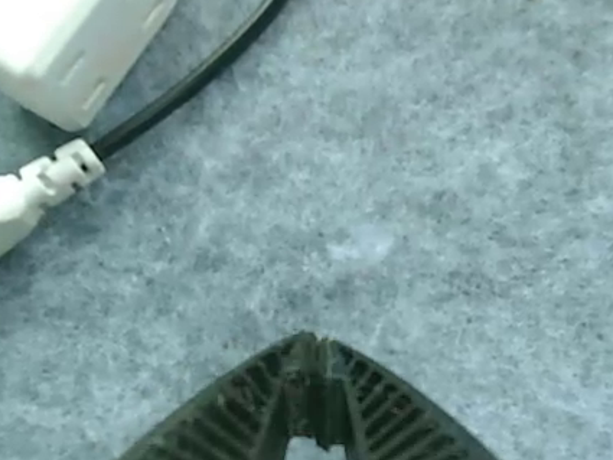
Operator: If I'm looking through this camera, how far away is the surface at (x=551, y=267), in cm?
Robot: 13.6 cm
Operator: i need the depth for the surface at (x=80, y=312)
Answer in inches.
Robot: 5.5 in
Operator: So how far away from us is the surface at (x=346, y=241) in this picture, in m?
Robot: 0.140 m
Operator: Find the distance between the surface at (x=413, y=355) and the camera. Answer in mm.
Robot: 136 mm
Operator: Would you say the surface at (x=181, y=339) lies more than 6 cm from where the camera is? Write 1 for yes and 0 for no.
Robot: 1
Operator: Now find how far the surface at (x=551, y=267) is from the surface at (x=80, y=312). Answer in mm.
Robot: 100 mm
